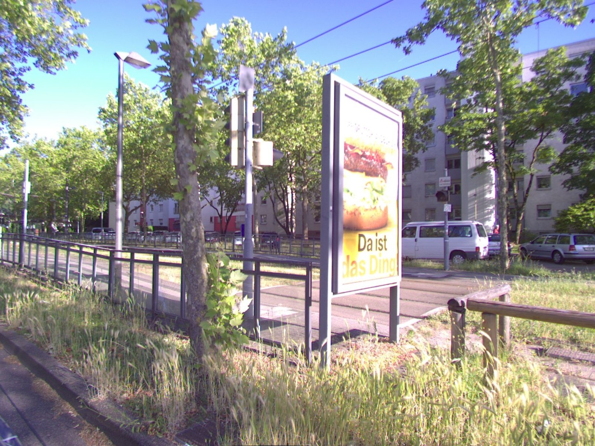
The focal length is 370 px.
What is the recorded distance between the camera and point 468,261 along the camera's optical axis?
1345cm

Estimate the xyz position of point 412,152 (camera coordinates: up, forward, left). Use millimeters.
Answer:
(6865, 38031, -11499)

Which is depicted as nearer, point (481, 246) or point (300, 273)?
point (300, 273)

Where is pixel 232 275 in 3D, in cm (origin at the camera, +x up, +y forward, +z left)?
(-159, 1143, 205)

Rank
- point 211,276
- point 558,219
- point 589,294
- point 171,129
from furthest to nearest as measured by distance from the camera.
point 558,219 → point 211,276 → point 589,294 → point 171,129

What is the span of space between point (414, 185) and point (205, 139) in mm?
43307

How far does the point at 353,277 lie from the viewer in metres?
11.7

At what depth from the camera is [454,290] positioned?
914 centimetres

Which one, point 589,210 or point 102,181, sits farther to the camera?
point 102,181

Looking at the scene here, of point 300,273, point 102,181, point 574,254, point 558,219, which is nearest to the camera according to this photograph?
point 300,273

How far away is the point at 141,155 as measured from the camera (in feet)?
104

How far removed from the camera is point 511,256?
12.8 metres

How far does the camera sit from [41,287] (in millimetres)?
7867

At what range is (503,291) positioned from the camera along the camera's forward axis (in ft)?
28.7

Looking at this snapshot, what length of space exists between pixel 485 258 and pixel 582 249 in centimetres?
559

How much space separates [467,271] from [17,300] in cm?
1266

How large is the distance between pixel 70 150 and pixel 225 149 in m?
15.3

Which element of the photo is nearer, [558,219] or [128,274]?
[128,274]

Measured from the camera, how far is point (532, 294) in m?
8.25

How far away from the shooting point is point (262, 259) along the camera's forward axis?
12.7ft

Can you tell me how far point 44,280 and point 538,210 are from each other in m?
41.8

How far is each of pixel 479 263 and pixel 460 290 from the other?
767cm

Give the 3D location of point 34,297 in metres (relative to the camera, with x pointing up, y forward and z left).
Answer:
(-1.39, 6.79, 5.03)
